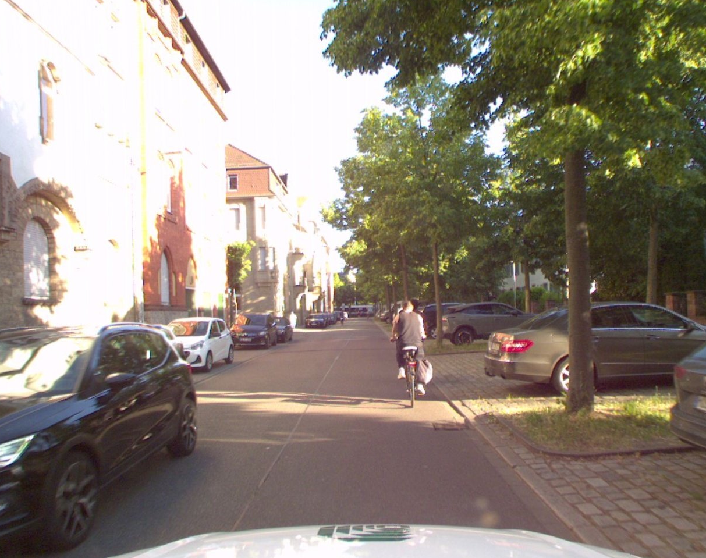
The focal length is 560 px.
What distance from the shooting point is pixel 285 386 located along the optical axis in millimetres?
11584

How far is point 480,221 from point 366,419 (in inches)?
517

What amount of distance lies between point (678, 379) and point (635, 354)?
456 centimetres

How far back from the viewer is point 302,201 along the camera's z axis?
237 ft

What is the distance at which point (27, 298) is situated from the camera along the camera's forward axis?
13.9 metres

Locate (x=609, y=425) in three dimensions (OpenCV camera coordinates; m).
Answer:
(2.78, 1.58, 6.03)

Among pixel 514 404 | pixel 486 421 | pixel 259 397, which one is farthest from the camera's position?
pixel 259 397

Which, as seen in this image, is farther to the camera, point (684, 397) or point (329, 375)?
point (329, 375)

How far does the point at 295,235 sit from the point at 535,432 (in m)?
60.5

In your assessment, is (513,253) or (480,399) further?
(513,253)

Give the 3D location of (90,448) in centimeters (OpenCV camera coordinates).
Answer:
(-191, 122, 404)

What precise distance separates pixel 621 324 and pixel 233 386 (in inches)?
307

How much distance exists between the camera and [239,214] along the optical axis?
5081cm

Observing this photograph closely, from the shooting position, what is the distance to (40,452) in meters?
3.70

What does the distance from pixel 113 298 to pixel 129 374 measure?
48.9 ft

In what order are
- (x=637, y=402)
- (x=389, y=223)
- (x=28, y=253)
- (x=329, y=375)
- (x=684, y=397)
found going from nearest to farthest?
1. (x=684, y=397)
2. (x=637, y=402)
3. (x=329, y=375)
4. (x=28, y=253)
5. (x=389, y=223)

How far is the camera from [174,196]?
2408 centimetres

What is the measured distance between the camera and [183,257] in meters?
24.6

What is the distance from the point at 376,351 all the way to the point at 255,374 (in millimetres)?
6572

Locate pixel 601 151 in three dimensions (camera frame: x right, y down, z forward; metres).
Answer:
(2.22, -1.12, 5.11)

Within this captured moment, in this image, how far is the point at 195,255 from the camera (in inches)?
1074

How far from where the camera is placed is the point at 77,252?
629 inches

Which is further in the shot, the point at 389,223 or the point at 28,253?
the point at 389,223
